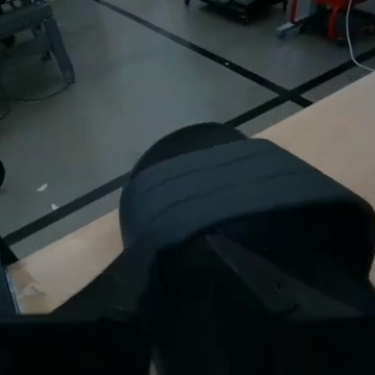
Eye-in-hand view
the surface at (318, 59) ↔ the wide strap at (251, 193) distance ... 237.7 cm
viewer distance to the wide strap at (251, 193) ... 11.0 cm
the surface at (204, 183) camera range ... 11.6 cm
